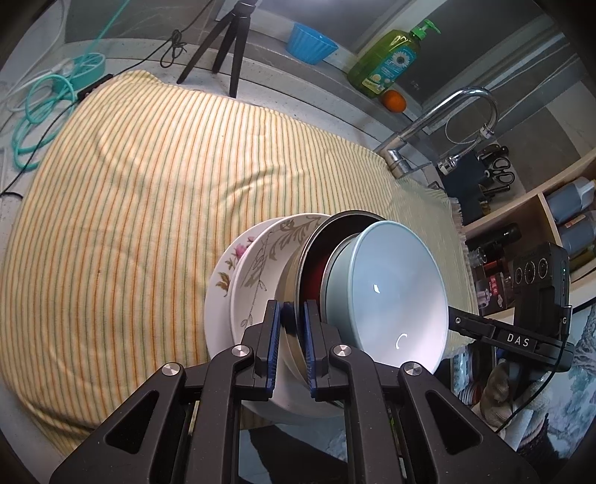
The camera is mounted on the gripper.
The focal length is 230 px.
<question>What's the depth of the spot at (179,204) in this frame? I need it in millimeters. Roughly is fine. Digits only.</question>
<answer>194</answer>
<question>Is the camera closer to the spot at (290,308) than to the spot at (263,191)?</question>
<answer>Yes</answer>
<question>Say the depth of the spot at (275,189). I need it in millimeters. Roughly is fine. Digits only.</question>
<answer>258</answer>
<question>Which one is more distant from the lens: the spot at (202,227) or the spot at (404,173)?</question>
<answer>spot at (404,173)</answer>
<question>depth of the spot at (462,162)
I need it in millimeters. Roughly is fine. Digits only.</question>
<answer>580</answer>
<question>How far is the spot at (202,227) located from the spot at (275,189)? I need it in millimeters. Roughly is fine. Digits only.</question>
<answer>99</answer>
